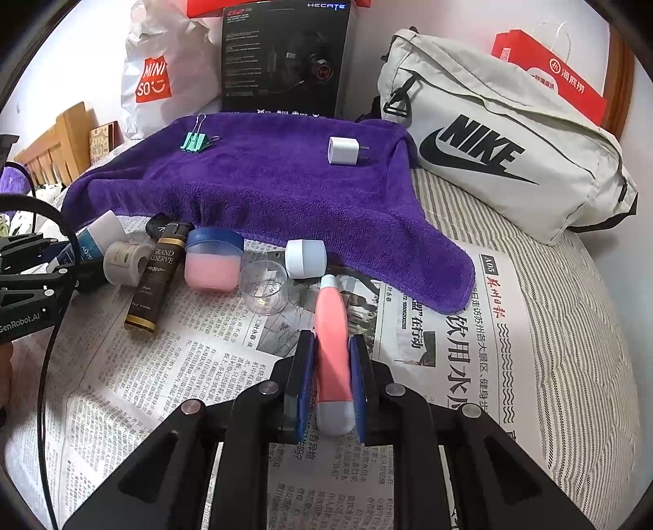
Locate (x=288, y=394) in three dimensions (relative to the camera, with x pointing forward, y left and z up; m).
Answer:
(0.072, 0.014, -0.036)

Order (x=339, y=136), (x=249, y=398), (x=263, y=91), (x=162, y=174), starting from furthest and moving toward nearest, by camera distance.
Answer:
1. (x=263, y=91)
2. (x=339, y=136)
3. (x=162, y=174)
4. (x=249, y=398)

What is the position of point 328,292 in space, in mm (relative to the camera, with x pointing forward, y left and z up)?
(138, 2, -8)

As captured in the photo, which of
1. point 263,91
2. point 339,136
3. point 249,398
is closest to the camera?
point 249,398

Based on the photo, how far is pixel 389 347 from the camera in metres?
0.130

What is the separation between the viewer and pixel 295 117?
280 millimetres

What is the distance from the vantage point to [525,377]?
117 mm

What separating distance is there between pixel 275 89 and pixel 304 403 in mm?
433

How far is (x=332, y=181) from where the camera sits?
0.227m

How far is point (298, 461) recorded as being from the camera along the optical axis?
0.276ft

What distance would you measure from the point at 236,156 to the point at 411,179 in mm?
197

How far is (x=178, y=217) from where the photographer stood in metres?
0.165

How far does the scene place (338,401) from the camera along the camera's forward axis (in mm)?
98

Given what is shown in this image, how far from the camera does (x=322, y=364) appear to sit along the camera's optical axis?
108 mm

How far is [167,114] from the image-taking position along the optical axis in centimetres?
29.6

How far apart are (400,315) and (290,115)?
28.9 cm

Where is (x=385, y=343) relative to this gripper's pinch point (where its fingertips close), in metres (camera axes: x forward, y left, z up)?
(0.003, -0.028, 0.000)

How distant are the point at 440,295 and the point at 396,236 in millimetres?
46

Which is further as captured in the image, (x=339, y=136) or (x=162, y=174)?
(x=339, y=136)

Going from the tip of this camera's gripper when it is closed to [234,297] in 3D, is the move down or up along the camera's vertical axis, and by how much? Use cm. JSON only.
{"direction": "up", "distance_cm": 2.5}

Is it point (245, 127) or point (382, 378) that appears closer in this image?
point (382, 378)

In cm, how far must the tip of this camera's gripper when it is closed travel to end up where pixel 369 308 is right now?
3.2

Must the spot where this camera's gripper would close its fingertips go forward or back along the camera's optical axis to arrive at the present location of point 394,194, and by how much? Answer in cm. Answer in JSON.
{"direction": "forward", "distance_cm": 5.9}

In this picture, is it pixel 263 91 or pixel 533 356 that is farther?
pixel 263 91

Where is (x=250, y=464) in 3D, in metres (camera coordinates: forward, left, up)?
(0.045, 0.019, -0.044)

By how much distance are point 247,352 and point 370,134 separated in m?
0.280

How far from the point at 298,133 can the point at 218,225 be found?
0.197m
